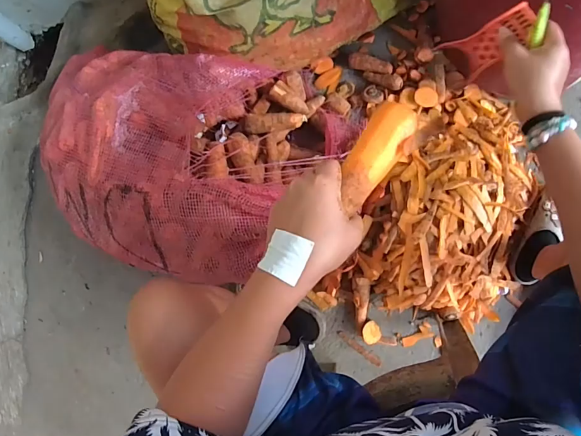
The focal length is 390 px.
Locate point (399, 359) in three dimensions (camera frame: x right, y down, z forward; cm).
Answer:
(22.3, 29.6, 75.2)

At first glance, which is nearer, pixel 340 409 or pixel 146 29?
pixel 340 409

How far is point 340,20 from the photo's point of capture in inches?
26.81

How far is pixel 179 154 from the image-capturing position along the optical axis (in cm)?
65.1

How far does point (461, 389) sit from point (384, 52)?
27.76 inches

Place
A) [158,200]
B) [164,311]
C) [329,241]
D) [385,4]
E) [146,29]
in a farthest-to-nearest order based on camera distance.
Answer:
[146,29] > [385,4] > [158,200] > [164,311] > [329,241]

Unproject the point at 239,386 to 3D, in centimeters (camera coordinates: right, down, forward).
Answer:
(-4.5, 13.7, 29.7)

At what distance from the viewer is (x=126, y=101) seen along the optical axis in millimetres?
676

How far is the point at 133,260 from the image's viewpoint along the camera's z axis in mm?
727

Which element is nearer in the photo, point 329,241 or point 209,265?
point 329,241

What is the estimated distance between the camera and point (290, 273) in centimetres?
29.9

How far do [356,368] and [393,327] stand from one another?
12.1 cm

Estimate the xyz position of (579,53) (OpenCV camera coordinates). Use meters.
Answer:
(0.441, -0.268, 0.445)

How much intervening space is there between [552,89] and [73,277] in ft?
3.873

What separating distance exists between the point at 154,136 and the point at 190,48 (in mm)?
209

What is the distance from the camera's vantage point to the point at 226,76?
26.94 inches

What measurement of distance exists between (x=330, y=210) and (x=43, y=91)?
3.994ft

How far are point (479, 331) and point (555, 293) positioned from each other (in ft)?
1.402

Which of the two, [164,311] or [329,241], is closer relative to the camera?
[329,241]

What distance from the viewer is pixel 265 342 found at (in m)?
0.306

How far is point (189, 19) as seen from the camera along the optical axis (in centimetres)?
64.6

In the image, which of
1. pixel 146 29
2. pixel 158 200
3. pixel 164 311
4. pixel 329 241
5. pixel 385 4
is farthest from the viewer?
pixel 146 29

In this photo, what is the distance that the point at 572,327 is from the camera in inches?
11.50
